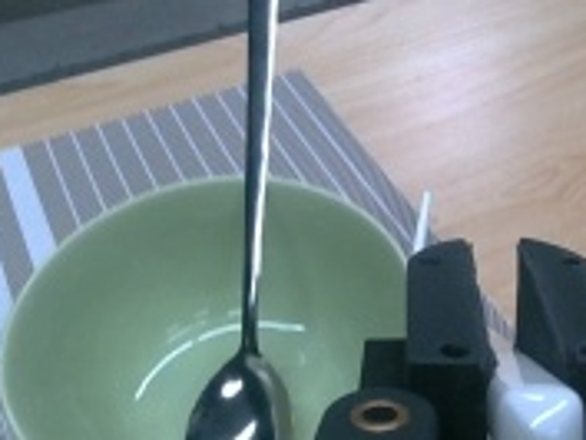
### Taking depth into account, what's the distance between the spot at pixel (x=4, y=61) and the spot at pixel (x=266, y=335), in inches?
54.5 inches.

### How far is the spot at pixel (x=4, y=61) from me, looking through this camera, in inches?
59.2 inches.

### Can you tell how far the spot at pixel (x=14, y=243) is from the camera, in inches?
13.4 inches.

